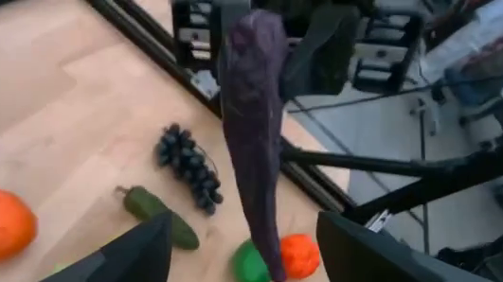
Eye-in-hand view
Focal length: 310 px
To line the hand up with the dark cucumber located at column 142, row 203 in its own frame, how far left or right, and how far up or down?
left 11.0 centimetres, down 12.5 centimetres

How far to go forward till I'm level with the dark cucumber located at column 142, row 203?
27.9 centimetres

